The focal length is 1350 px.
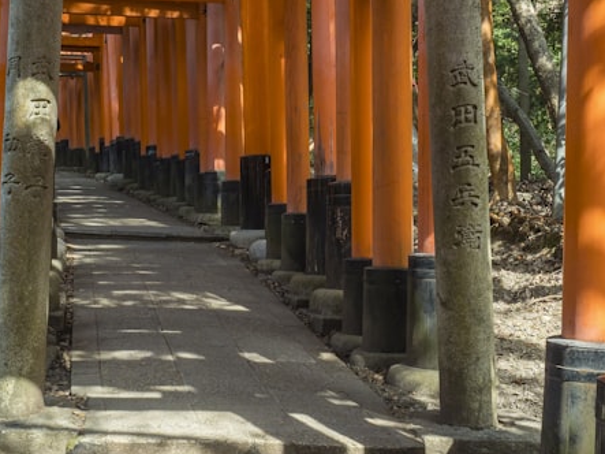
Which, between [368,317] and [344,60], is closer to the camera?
[368,317]

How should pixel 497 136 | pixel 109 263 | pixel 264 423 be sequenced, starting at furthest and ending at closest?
pixel 497 136 > pixel 109 263 > pixel 264 423

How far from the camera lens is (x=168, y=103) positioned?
2394 cm

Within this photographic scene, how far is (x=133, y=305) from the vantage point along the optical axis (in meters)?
11.3

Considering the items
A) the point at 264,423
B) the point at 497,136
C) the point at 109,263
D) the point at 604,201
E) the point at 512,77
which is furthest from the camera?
the point at 512,77

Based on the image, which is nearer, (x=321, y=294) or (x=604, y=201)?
(x=604, y=201)

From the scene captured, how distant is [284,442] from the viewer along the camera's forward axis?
6734 mm

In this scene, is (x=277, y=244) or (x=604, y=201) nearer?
(x=604, y=201)

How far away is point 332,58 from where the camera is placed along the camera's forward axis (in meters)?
12.6

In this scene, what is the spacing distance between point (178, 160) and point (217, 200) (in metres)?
3.25

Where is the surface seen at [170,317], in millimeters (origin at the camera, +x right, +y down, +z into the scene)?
(-1058, 724, 10747)

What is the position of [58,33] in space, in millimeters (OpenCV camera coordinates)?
(-1341, -1059, 7304)

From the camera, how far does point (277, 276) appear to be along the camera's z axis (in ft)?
44.0

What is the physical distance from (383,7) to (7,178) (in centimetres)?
318

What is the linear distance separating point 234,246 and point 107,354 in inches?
278

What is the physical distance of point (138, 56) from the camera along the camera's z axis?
26449 millimetres

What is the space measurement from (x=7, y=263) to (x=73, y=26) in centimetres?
1920

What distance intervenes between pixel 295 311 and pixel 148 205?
12.1 metres

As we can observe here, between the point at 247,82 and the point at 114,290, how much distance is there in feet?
14.4

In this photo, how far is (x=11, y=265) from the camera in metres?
7.13

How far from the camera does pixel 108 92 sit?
32525mm

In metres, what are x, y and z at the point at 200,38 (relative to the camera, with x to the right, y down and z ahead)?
(-1.54, -2.82, 20.10)

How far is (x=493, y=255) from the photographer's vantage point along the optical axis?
52.4ft
